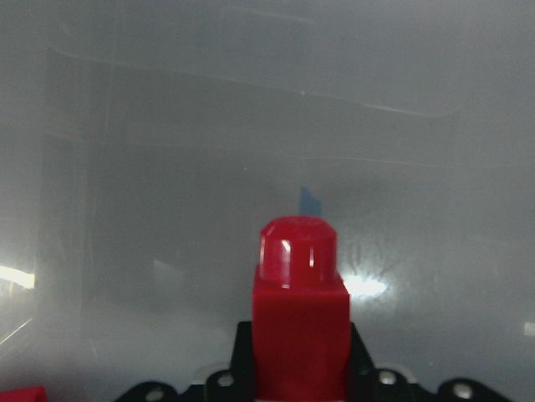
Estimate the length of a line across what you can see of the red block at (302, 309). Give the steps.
Real span: about 3.2 cm
Endpoints: (252, 309), (349, 309)
Apparent span = 349 - 252 = 97 px
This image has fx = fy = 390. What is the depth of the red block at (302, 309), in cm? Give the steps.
Distance from the camera = focal length * real span / apparent span = 390 * 3.2 / 97 = 12.9 cm
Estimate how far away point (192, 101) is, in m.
0.158
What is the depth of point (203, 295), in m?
0.166
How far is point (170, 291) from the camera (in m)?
0.165
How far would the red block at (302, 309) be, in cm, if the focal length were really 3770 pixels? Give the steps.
Distance from the camera = focal length * real span / apparent span = 3770 * 3.2 / 97 = 124.4 cm
